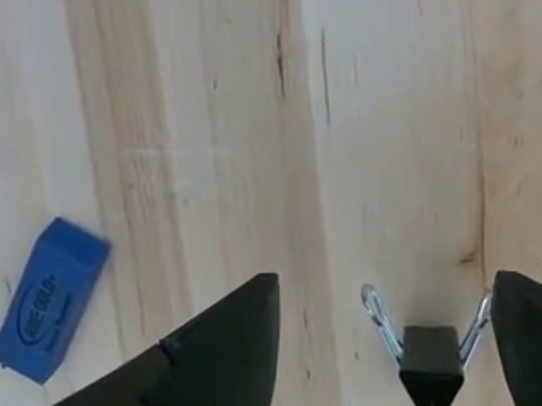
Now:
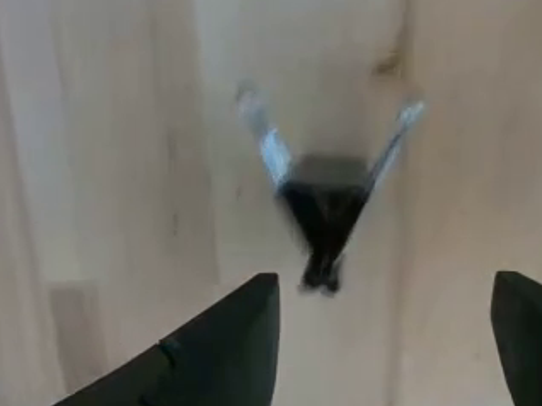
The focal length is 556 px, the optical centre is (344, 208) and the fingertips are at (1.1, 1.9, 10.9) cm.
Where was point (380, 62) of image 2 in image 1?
[462, 256]
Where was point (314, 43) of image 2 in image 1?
[411, 244]
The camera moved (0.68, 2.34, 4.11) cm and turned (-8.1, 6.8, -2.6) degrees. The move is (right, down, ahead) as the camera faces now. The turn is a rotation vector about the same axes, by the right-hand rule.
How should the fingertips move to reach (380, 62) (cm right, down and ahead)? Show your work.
Match in image 1: (462, 256)
Lens distortion: small
Corrected for the turn = (462, 256) rotated by (8.1, -6.8, 2.6) degrees = (394, 181)
Disparity in y = 181 - 62 = 119 px
Pixels from centre = 181 - 208 = -27 px
Depth = (focal length * move down - pixels from centre * move ahead) / disparity = (556 * 2.34 - (-27) * 4.11) / 119 = (1301.04 - (-110.97)) / 119 = 1412.01 / 119 = 11.9 cm
Right of the camera = (x - centre x) * depth / focal length = (380 - 344) * 11.9 / 556 = 0.8 cm
Down from the camera = (y - centre y) * depth / focal length = (62 - 208) * 11.9 / 556 = -3.1 cm
Offset = (right, down, depth) - fingertips = (0.8, -3.1, 11.9) - (1.1, 1.9, 10.9) = (-0.3, -5.0, 1.0) cm
Between the fingers? no
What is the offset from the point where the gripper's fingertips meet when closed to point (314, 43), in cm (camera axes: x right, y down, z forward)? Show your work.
Match in image 1: (411, 244)
Lens distortion: small
Corrected for the turn = (411, 244) rotated by (8.1, -6.8, 2.6) degrees = (345, 167)
Disparity in y = 167 - 43 = 124 px
Pixels from centre = 167 - 208 = -41 px
Depth = (focal length * move down - pixels from centre * move ahead) / disparity = (556 * 2.34 - (-41) * 4.11) / 124 = (1301.04 - (-168.51)) / 124 = 1469.55 / 124 = 11.9 cm
Right of the camera = (x - centre x) * depth / focal length = (314 - 344) * 11.9 / 556 = -0.6 cm
Down from the camera = (y - centre y) * depth / focal length = (43 - 208) * 11.9 / 556 = -3.5 cm
Offset = (right, down, depth) - fingertips = (-0.6, -3.5, 11.9) - (1.1, 1.9, 10.9) = (-1.7, -5.4, 1.0) cm
Between the fingers? no
